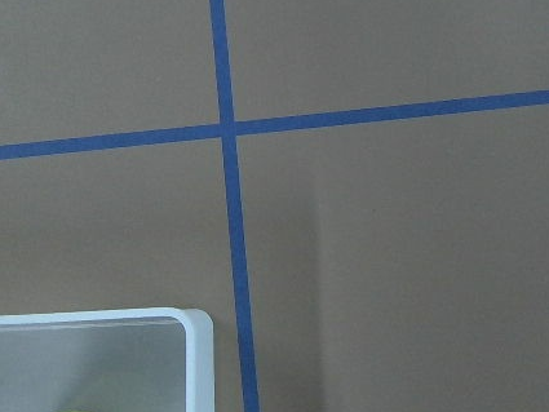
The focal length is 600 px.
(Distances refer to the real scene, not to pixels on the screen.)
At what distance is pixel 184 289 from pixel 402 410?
165 mm

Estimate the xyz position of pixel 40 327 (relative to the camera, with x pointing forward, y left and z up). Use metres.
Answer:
(0.421, 0.155, -0.080)

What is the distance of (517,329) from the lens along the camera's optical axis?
0.39 metres

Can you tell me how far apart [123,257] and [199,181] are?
0.07 metres

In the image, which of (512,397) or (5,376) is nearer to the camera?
(512,397)

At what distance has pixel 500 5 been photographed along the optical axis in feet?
1.35

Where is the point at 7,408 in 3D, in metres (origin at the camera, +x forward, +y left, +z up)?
(0.419, 0.174, -0.132)

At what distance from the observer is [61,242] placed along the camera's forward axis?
427mm

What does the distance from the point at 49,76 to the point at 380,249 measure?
0.26m

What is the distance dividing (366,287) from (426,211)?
0.218 feet

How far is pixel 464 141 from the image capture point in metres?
0.41

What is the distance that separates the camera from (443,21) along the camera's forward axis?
415mm

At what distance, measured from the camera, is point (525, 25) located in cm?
41.0

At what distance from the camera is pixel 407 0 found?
419 millimetres

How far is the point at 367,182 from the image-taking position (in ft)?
1.35

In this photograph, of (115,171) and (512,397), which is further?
(115,171)

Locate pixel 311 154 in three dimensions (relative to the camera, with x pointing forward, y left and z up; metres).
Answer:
(0.416, -0.026, 0.036)

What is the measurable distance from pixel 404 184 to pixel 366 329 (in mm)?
102

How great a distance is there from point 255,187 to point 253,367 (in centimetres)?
12.0

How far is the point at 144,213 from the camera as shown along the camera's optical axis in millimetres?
423
